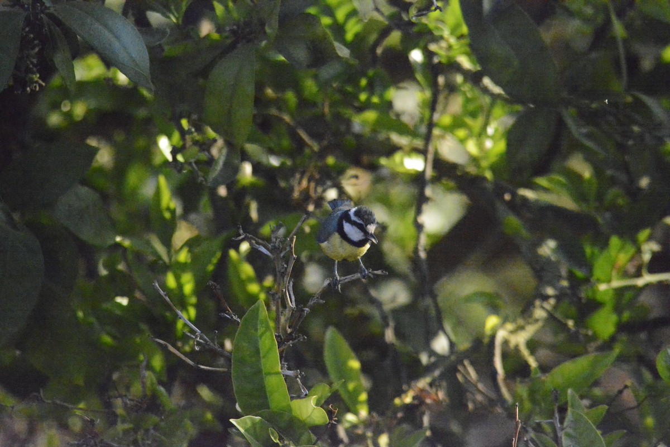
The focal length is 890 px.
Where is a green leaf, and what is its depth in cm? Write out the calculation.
Location: (258, 365)
Opposite edges: (251, 308), (263, 409)
Size in the image = √((263 - 251)² + (409 - 308)²) = 102 px
True size ≈ 9.5 cm
Distance from the camera = focal length · true size / size in the image = 890 · 9.5 / 102 = 82.9 cm
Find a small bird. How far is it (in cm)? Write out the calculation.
Location: (347, 234)
Opposite edges: (338, 289), (350, 201)
Size in the image = √((350 - 338)² + (289 - 201)²) = 89 px
True size ≈ 9.4 cm
Distance from the camera = focal length · true size / size in the image = 890 · 9.4 / 89 = 94.0 cm
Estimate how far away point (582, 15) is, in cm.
114.8
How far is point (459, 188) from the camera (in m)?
1.223
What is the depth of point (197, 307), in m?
1.046
